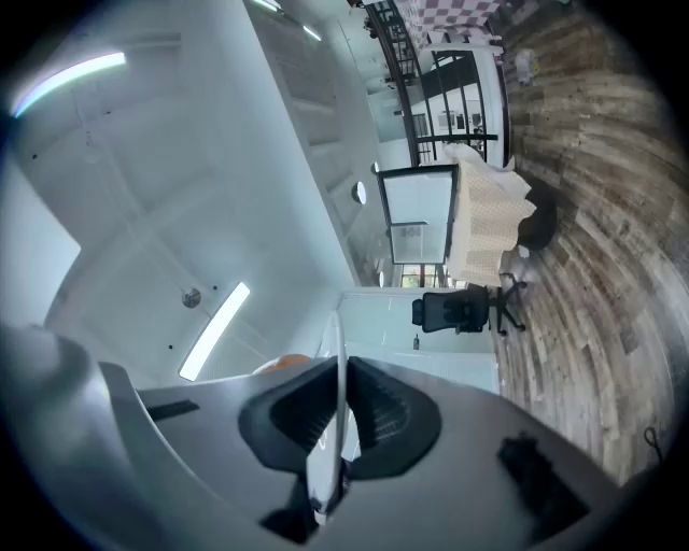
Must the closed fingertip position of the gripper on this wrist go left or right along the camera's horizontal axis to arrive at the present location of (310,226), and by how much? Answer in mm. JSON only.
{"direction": "left", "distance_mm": 544}

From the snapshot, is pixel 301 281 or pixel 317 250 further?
pixel 301 281

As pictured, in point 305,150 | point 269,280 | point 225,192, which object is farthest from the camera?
point 269,280

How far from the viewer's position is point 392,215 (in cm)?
104.9

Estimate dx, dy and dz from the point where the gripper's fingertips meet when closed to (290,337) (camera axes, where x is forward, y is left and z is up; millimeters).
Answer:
(2470, 950, -983)

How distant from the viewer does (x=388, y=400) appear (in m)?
0.06

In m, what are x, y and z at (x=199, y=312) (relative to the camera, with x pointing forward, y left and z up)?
(1.854, 2.128, -0.527)

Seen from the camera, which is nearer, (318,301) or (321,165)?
(318,301)

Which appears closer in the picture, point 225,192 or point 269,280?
point 225,192

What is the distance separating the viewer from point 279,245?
9.438ft

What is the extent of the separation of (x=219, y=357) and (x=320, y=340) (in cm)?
146.4

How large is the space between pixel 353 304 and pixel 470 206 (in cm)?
229.7

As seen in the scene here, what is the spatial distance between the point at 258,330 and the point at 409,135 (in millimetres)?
3447

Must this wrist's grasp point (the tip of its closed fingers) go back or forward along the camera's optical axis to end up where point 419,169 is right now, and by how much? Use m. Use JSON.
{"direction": "forward", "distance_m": 0.639}

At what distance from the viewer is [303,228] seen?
97.07 inches

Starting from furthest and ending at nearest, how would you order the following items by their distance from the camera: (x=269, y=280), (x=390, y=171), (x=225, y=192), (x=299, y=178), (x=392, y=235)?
(x=269, y=280)
(x=225, y=192)
(x=299, y=178)
(x=392, y=235)
(x=390, y=171)

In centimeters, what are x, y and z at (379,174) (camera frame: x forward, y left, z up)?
(82.6, -18.6, 57.6)

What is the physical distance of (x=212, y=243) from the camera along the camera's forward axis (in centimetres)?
206.1

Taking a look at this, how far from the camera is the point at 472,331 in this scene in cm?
131.9

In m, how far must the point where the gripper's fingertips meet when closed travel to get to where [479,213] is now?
0.92

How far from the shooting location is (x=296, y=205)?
85.64 inches

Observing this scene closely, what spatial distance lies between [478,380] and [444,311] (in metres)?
0.92

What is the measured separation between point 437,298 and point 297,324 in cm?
224.6

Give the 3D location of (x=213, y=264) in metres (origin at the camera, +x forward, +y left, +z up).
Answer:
(2.090, 2.043, 0.186)

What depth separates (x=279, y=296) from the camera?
10.377ft

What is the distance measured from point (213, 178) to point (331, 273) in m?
2.62

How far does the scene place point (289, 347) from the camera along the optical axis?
8.024 ft
